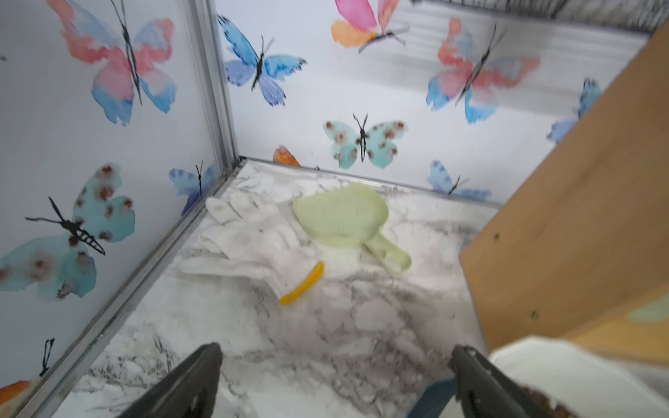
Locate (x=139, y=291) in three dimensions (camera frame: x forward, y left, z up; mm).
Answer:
(276, 217, -86)

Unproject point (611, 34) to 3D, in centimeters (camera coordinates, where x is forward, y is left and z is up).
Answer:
(33.7, -36.9, 21.9)

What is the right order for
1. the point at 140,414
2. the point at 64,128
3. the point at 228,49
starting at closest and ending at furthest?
the point at 140,414, the point at 64,128, the point at 228,49

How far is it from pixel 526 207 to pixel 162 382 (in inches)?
13.20

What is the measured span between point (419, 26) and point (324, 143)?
0.755ft

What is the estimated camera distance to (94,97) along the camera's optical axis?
0.268 metres

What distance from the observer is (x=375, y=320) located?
283 millimetres

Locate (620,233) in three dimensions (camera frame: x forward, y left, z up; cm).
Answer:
(18.4, -21.3, -1.7)

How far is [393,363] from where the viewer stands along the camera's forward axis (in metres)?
0.252

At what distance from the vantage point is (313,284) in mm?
307

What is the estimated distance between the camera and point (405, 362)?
25.4cm

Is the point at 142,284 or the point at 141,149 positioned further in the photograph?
the point at 141,149

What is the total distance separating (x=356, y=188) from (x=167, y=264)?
300 millimetres

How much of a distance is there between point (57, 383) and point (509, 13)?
0.657 m

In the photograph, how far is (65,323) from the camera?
10.58 inches

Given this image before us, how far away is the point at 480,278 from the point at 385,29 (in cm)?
35.4

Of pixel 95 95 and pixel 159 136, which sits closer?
pixel 95 95

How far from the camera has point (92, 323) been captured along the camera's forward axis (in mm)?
293

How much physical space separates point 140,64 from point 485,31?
45.8 centimetres

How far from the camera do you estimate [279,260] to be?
1.016ft

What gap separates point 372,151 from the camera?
0.494m

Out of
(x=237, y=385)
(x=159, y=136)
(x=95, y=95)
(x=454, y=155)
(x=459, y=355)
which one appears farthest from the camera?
(x=454, y=155)
